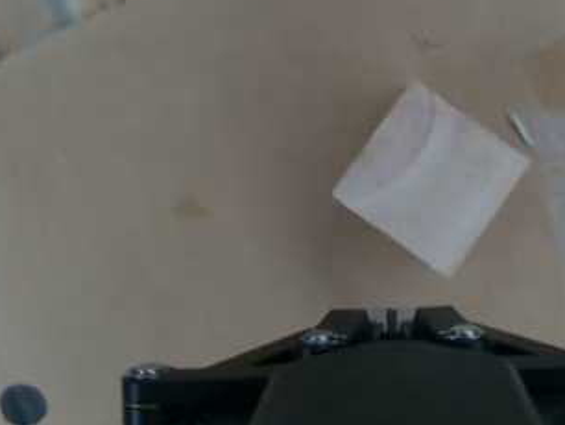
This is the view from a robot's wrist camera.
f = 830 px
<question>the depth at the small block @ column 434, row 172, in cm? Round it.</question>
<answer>34 cm</answer>
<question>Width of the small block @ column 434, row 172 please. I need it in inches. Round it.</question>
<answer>2 in</answer>
